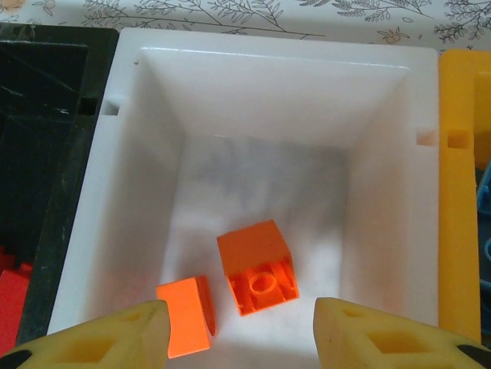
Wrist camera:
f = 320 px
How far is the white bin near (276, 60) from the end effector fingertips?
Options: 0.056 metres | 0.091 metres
0.091 metres
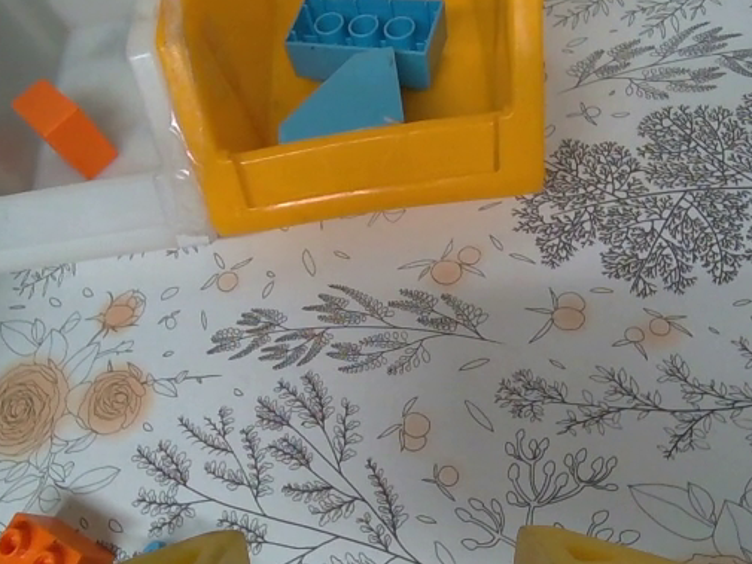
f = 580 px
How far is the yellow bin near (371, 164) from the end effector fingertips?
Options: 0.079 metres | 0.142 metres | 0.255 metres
0.142 metres
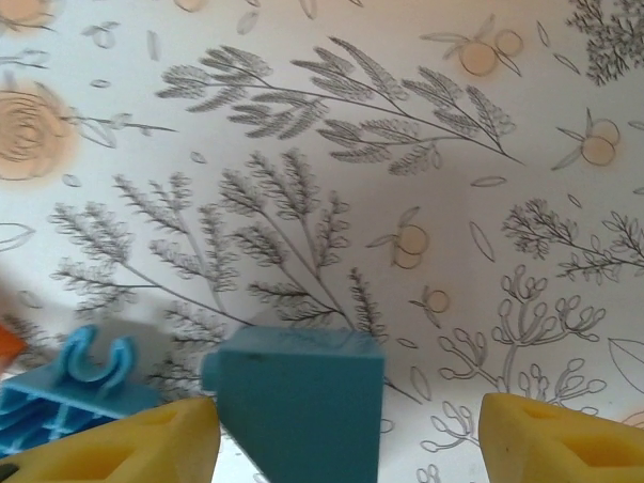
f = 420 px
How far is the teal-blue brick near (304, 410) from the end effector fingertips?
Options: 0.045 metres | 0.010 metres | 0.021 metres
0.010 metres
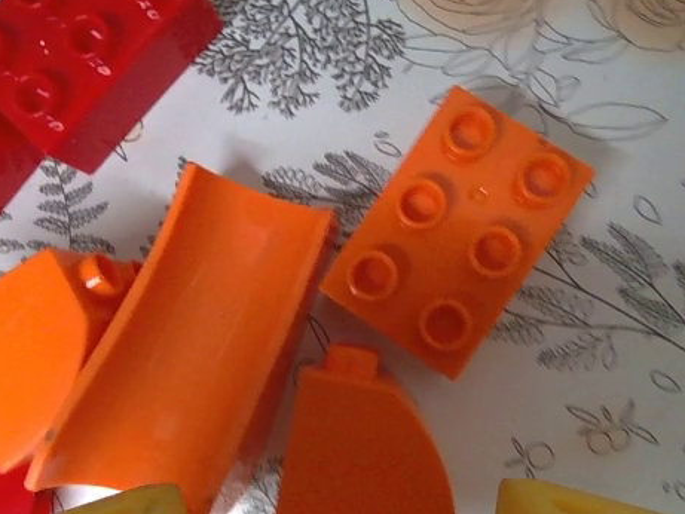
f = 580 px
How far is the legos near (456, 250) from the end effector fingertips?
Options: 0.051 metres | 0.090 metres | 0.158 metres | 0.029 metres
0.051 metres
